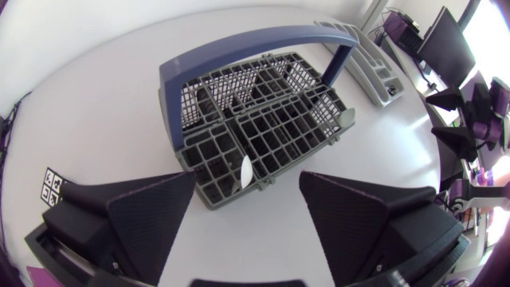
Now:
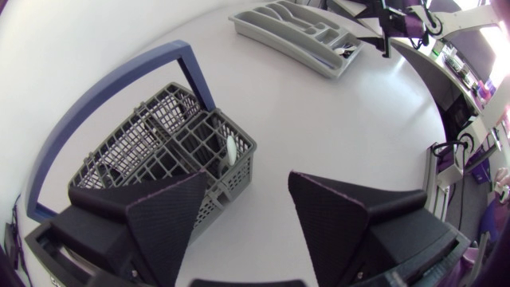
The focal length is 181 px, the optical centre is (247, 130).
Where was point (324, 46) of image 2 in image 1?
[379, 80]
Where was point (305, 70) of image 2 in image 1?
[361, 91]
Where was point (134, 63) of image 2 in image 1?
[338, 34]
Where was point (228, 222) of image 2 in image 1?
[289, 180]
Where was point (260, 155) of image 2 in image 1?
hidden
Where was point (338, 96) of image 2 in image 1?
[378, 121]
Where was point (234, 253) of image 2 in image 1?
[286, 208]
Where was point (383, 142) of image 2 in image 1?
[398, 168]
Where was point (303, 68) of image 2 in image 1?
[360, 88]
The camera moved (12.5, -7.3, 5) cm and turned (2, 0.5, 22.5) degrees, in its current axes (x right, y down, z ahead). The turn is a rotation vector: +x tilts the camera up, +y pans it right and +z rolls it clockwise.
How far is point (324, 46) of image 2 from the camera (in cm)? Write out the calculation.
Match in image 1: (379, 80)
Lens distortion: too large to triangulate
Depth ≈ 40.4 cm
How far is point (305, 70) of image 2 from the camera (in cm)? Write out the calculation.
Match in image 1: (361, 91)
Lens distortion: too large to triangulate
Depth ≈ 40.8 cm
